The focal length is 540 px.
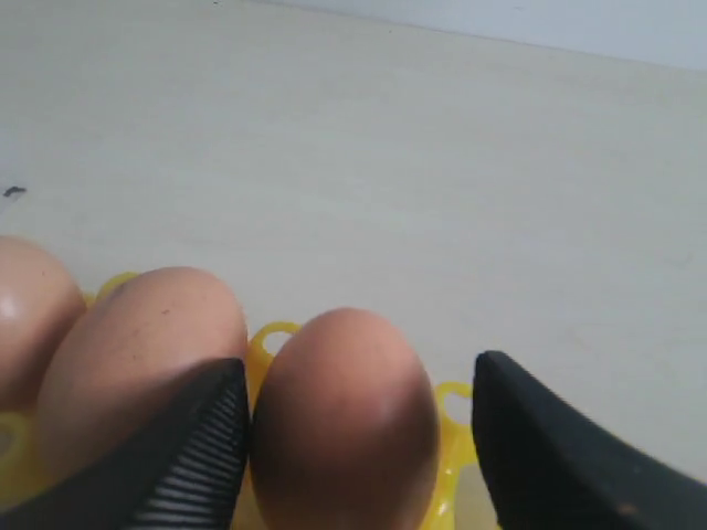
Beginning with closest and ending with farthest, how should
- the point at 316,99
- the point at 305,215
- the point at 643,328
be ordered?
the point at 643,328
the point at 305,215
the point at 316,99

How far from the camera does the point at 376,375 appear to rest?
10.6 cm

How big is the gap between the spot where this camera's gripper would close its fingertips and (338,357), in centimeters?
1.6

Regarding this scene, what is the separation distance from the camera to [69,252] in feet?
0.711

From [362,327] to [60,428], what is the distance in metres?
0.065

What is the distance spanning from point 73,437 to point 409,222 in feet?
0.510

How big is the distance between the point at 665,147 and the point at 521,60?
0.307 feet

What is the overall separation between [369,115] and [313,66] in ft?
0.173

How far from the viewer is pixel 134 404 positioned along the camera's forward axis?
111mm

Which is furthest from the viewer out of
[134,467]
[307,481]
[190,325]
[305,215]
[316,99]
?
[316,99]

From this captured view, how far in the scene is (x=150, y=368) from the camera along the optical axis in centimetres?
11.3

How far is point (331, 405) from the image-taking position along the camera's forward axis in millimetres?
103

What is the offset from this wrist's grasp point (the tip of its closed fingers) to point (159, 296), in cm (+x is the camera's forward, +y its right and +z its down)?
(0.4, -4.5, -2.2)

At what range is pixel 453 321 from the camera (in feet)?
0.664

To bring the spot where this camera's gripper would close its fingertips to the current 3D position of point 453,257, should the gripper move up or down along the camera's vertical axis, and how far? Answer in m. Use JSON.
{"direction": "up", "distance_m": 0.028}

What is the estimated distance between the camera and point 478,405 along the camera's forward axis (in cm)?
9.9

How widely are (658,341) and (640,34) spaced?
0.195 metres

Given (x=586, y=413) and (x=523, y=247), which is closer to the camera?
(x=586, y=413)

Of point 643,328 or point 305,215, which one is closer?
point 643,328

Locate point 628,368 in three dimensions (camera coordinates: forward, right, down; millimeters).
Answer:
(193, 97, 44)

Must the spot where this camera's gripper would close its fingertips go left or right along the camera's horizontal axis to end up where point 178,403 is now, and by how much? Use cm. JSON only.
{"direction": "left", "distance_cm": 3.1}

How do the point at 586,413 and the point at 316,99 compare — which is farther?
the point at 316,99

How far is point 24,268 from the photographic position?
132 mm

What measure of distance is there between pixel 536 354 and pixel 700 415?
5.5 cm

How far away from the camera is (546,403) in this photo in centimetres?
8.9

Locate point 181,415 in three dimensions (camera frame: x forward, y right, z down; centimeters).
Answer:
(8.9, -2.8, 2.8)

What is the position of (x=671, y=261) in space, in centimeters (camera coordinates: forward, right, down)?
(22.5, 13.1, 0.7)
